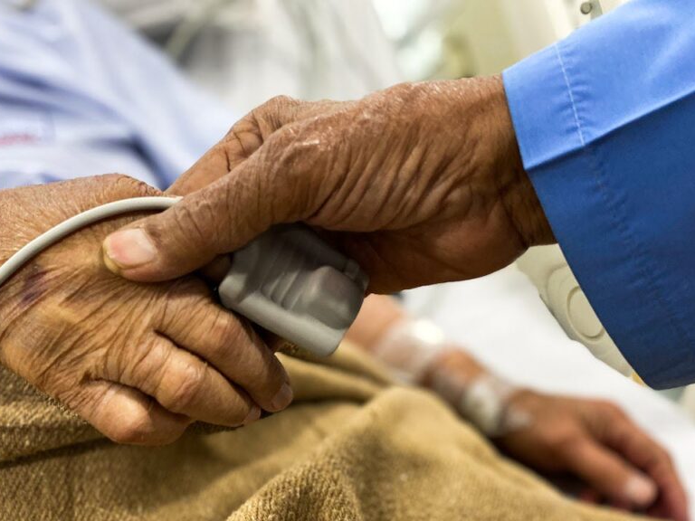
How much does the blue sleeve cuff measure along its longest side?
Around 13.0 cm, longest side.
